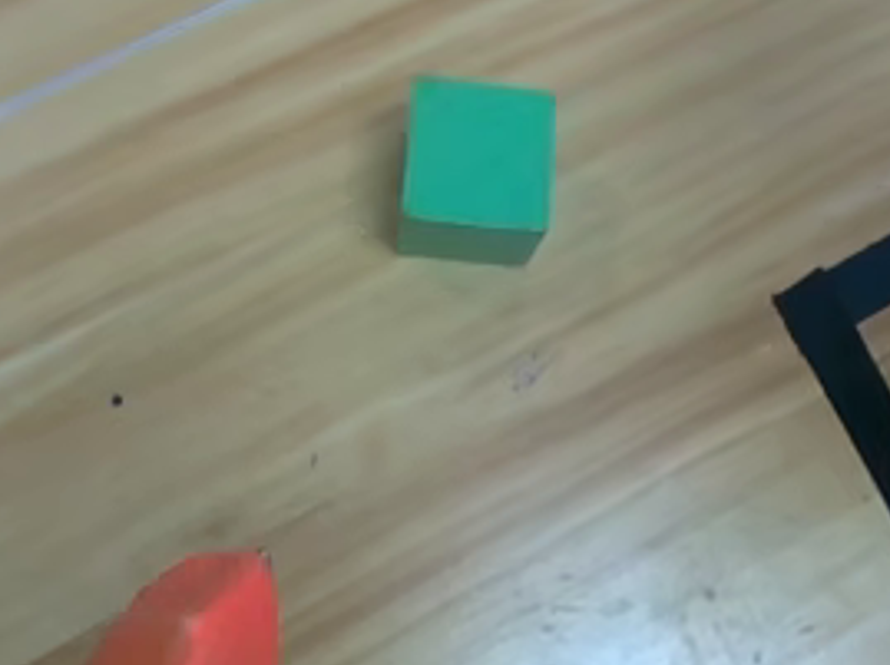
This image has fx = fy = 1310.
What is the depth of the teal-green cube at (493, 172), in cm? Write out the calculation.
Actual size ≈ 3.9 cm
Edges: (407, 165), (549, 177)
Apparent size = sqrt((549 - 407)^2 + (177 - 165)^2) = 143 px
Distance = focal length * actual size / apparent size = 1310 * 3.9 / 143 = 35.7 cm
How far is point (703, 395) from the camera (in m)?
0.403
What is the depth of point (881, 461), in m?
0.411
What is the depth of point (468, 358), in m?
0.392
